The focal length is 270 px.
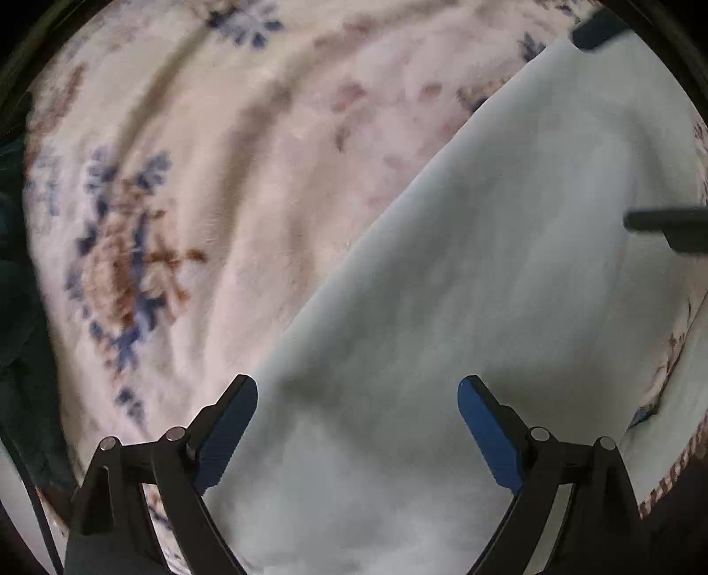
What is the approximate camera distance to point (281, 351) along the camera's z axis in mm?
152

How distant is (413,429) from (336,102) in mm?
203

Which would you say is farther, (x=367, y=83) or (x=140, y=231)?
(x=140, y=231)

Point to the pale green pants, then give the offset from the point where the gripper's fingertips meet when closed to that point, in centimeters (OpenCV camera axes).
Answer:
[486,274], offset (7.0, -4.8, 0.1)

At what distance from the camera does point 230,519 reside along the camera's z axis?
16.7 centimetres

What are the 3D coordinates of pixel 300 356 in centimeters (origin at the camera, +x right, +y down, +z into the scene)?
(-3.0, 3.2, 14.9)

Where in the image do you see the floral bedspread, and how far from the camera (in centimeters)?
(199, 185), 15.6 centimeters

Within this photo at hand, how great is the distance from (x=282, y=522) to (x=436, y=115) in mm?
320

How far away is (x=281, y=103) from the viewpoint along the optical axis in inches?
5.38

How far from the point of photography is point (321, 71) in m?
0.13

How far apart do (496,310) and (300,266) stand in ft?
0.37

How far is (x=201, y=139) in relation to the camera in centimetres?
14.8

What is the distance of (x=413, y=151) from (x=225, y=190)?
122 millimetres

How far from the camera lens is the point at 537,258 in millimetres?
125

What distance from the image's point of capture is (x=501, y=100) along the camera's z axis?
0.372ft

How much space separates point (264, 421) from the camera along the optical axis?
0.517 feet

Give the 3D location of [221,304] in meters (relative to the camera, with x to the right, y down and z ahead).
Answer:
(-0.088, 0.003, 0.166)

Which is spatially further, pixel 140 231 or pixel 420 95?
pixel 140 231
